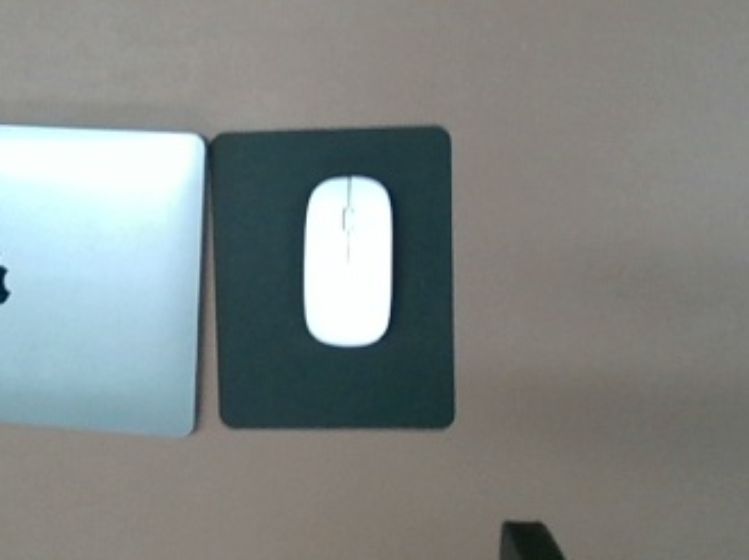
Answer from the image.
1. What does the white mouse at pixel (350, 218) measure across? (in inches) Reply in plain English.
Measured across, the white mouse at pixel (350, 218) comes to 2.3 inches.
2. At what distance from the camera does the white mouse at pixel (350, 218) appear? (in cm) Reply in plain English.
The camera sees the white mouse at pixel (350, 218) at a depth of 58.8 centimetres.
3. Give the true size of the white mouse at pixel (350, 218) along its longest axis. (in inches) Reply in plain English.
In the real world, the longest dimension of the white mouse at pixel (350, 218) is about 4.5 inches.
